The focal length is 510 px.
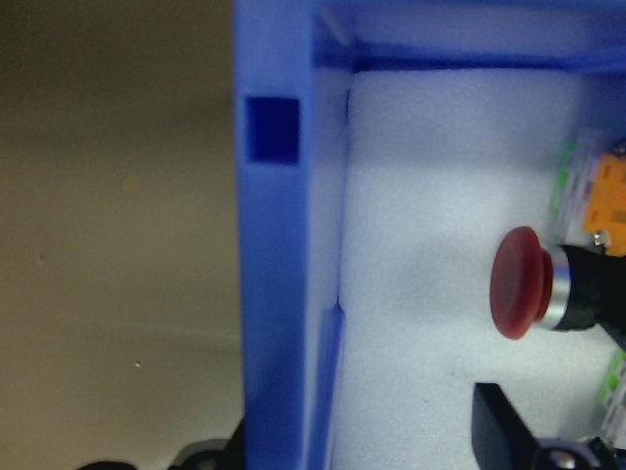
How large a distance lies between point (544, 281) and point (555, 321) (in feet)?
0.042

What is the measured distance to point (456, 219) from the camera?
186 mm

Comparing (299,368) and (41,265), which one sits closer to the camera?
(299,368)

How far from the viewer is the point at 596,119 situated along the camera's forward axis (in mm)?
167

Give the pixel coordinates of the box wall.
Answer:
[275, 258]

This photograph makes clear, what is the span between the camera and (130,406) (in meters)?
0.260

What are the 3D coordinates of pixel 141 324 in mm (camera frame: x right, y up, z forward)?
(-83, -43, 247)

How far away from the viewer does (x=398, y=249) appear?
19.3 cm

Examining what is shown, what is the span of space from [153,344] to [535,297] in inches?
7.01

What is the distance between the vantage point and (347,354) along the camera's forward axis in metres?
0.208

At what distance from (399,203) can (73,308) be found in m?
0.166

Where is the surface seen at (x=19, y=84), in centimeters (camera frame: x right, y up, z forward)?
(-12.6, 6.5, 22.2)

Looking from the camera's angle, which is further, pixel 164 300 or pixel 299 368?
pixel 164 300

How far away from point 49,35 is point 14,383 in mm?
171

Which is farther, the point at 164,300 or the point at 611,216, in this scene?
the point at 164,300

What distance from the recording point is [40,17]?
21.4 cm

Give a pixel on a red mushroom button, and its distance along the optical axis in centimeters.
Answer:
[523, 284], 15.6 centimeters

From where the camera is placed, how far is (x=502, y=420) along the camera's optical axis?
120mm

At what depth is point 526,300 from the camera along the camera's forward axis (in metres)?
0.155
